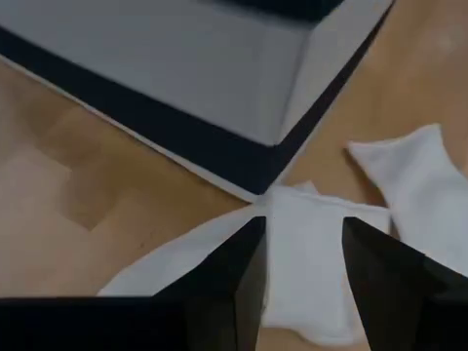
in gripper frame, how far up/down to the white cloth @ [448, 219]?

You'd move 0.052 m down.

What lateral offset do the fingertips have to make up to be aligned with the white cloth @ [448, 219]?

About 0.116 m to the right, I think.

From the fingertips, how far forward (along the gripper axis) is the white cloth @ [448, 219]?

Roughly 0.112 m.

